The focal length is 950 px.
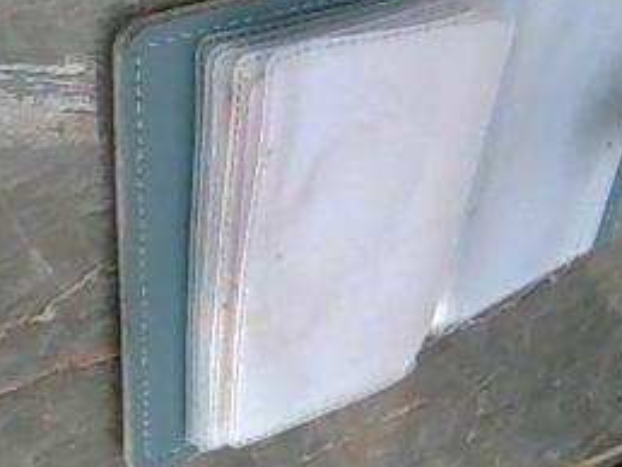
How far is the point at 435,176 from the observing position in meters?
0.19

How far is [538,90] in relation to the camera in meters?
0.21

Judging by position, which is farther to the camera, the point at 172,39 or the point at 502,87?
the point at 502,87

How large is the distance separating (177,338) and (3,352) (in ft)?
0.11

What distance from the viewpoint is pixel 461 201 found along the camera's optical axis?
196mm

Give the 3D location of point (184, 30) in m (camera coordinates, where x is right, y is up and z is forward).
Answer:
(-0.020, 0.032, 0.146)

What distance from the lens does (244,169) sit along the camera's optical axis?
159 millimetres

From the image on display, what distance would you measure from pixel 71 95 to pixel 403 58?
2.26 inches

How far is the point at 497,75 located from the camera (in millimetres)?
180

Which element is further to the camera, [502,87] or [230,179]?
[502,87]

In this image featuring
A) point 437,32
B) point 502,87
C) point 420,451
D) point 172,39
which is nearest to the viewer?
point 172,39

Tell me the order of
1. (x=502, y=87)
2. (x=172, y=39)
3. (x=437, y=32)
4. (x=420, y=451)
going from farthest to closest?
1. (x=420, y=451)
2. (x=502, y=87)
3. (x=437, y=32)
4. (x=172, y=39)

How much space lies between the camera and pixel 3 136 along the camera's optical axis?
0.14m

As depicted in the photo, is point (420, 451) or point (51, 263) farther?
point (420, 451)

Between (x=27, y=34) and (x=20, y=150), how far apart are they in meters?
0.02

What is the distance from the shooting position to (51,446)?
0.19 metres

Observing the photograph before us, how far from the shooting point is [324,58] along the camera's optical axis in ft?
0.50

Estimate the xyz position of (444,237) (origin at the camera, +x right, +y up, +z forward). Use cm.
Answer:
(2.7, 0.0, 20.0)

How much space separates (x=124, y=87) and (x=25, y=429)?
7.4cm

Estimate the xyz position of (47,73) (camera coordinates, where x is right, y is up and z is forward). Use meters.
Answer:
(-0.040, 0.024, 0.139)

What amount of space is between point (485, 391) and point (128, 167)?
0.600 ft

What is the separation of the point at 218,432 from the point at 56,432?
0.03m

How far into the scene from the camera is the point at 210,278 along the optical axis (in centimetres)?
17.3
